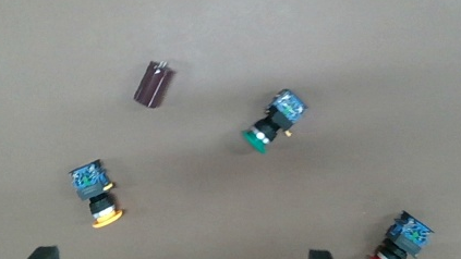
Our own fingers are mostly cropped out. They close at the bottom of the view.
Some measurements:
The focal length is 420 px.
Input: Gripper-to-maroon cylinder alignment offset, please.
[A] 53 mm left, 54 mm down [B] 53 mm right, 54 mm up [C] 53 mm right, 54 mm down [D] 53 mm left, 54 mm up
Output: D
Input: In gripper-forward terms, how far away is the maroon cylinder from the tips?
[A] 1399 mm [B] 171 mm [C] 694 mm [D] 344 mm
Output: D
